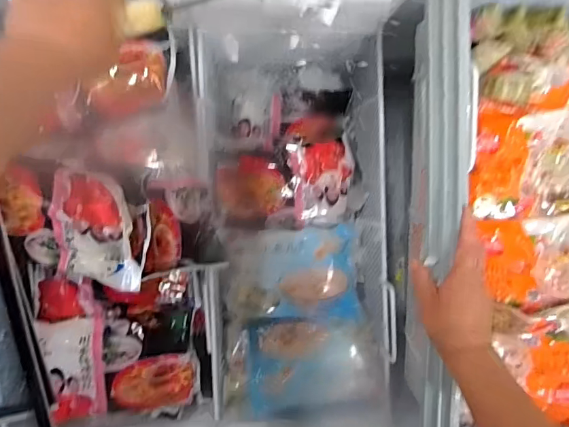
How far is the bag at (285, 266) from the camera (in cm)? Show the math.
Opposite edges: (229, 272), (356, 272)
Actual span: about 20.5 cm
Apparent span = 356 - 229 = 127 px
Focal length: about 450 px
Distance = focal length * actual span / apparent span = 450 * 20.5 / 127 = 72.6 cm
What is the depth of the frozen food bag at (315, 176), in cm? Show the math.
Opposite edges: (322, 141), (322, 224)
Actual span: about 13.3 cm
Apparent span = 224 - 141 = 83 px
Distance = focal length * actual span / apparent span = 450 * 13.3 / 83 = 72.1 cm
